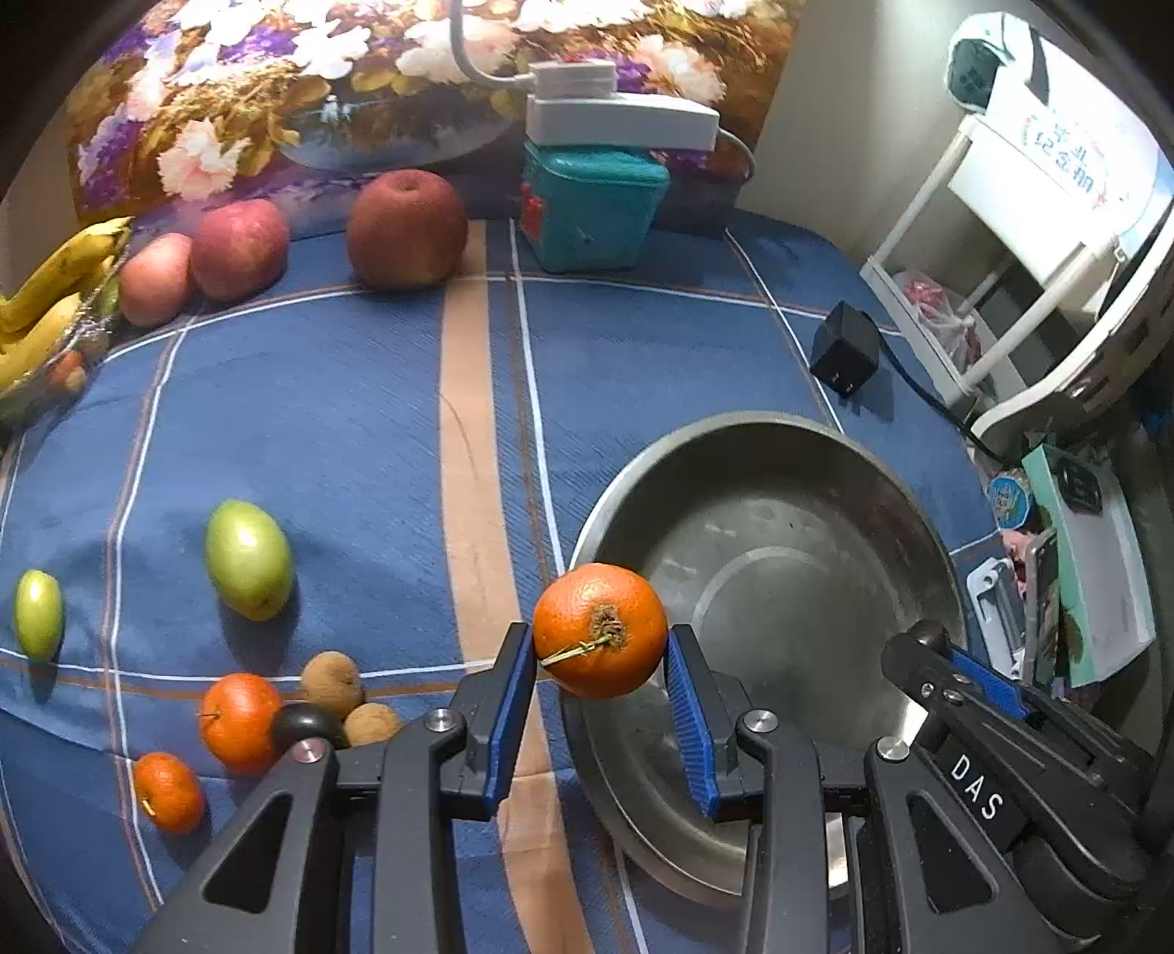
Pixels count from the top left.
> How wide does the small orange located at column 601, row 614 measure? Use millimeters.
approximately 33 mm
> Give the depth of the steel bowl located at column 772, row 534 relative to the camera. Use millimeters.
approximately 221 mm
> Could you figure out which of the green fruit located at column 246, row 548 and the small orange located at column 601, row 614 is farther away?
the green fruit
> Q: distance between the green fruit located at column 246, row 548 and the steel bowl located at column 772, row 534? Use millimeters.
approximately 239 mm
